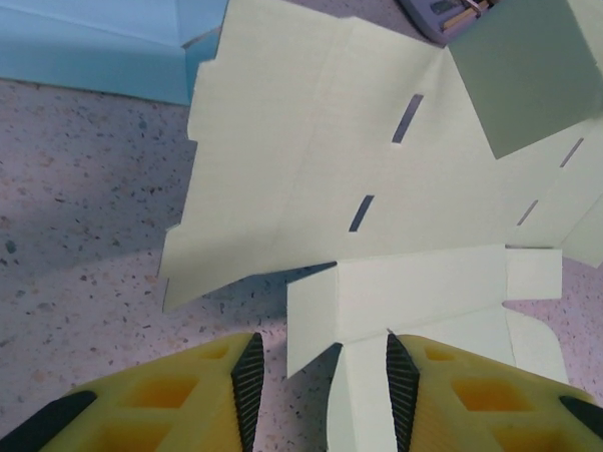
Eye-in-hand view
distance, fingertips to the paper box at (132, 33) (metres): 0.219
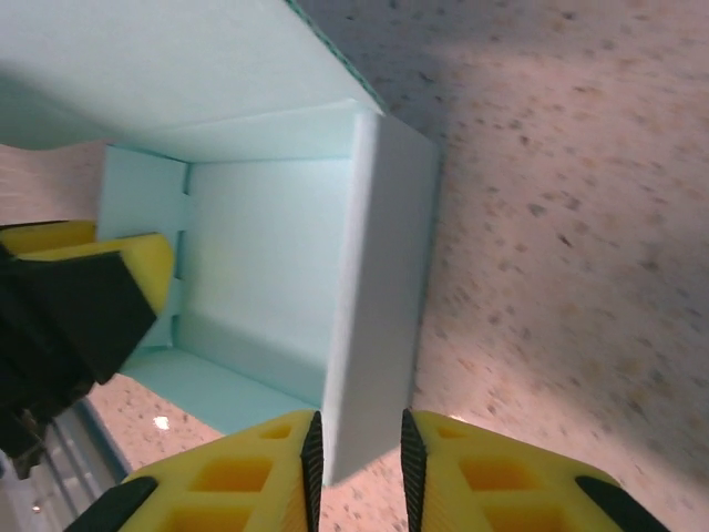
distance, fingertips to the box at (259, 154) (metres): 0.130
